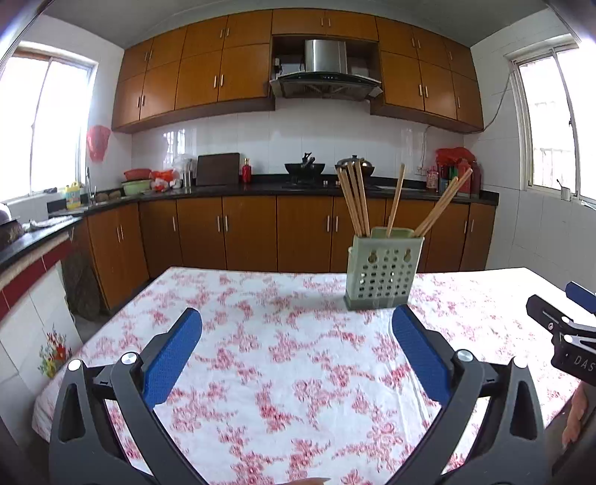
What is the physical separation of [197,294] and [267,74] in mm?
1702

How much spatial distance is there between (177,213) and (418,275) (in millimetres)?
1583

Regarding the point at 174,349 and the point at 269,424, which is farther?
the point at 269,424

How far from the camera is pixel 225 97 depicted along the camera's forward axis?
1.469 metres

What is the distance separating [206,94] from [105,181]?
128.2 cm

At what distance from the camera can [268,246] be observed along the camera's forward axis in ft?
5.242

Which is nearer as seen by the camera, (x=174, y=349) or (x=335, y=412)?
(x=174, y=349)

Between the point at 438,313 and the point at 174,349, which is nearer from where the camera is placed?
the point at 174,349

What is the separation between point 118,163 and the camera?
68.68 inches

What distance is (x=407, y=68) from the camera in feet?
4.440

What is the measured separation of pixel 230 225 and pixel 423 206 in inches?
55.11

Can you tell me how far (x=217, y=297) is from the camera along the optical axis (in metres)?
0.436

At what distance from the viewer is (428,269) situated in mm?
1641

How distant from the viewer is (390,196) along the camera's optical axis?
1.486 meters

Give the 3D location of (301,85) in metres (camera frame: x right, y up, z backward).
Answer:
(0.034, 1.225, -1.502)

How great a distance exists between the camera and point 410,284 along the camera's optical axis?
0.397 m

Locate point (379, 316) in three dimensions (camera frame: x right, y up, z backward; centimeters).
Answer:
(14.8, -13.2, -38.2)
